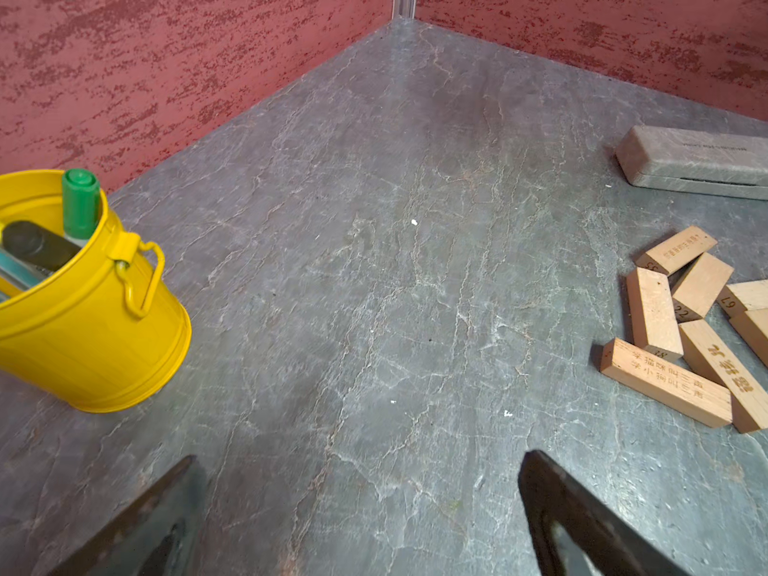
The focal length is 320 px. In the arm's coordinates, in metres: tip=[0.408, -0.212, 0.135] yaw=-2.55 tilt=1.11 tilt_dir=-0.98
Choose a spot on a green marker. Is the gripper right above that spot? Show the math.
Green marker: at (81, 201)
Where the gripper would land: (362, 506)
Error right in the image ≈ -0.140 m
Error up in the image ≈ 0.110 m
Image right, in the arm's axes = (cos(yaw), sin(yaw)) = (cos(-2.55), sin(-2.55)) = (-0.830, -0.558)
Image up, in the arm's axes = (-sin(yaw), cos(yaw)) = (0.558, -0.830)
Move = error right × image right + error up × image up = -0.140 × (-0.830, -0.558) + 0.110 × (0.558, -0.830) = (0.178, -0.013) m
Goal = tip + move = (0.408, -0.212) + (0.178, -0.013) = (0.586, -0.225) m
Length of the move = √(0.178² + (-0.013)²) = 0.178 m
Lined up (within 0.02 m)? 0.178 ≥ 0.02, so no
